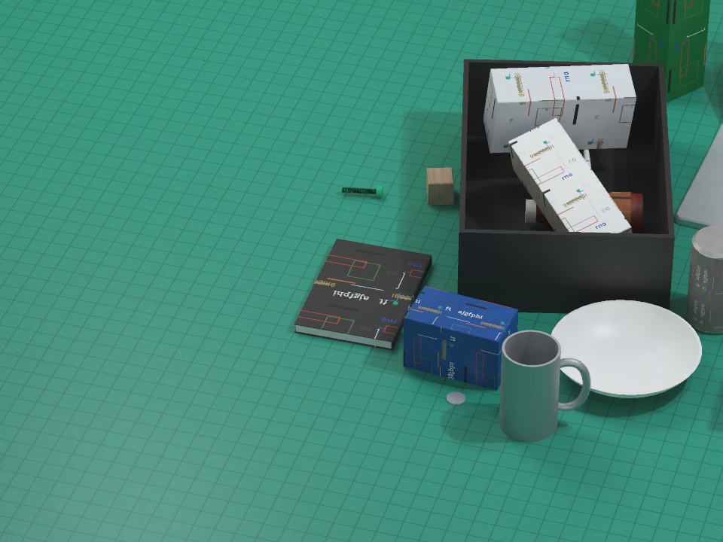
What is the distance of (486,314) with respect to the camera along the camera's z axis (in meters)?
3.791

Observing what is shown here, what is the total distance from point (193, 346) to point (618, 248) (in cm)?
52.8

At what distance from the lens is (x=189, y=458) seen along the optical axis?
3.696 m

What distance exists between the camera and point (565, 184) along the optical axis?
12.959ft

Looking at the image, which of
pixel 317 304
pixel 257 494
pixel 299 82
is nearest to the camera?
pixel 257 494

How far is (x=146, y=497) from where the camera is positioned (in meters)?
3.640

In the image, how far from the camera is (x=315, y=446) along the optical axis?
3.714 m

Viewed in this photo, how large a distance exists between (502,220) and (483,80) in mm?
210

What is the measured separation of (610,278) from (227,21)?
0.827 metres

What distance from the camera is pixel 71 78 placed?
170.34 inches

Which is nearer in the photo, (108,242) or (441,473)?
(441,473)

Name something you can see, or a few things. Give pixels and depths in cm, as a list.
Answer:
- block (440, 186): 407.6 cm
- bolt (365, 190): 410.3 cm

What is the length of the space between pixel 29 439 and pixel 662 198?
85.9cm

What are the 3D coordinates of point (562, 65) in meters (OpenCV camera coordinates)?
(0.261, -0.267, 4.141)

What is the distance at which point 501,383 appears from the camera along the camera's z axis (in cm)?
370.5

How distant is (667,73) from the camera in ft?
13.944

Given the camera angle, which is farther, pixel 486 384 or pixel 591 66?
pixel 591 66

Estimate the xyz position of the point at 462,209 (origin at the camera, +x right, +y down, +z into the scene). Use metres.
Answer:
(0.123, -0.075, 3.883)
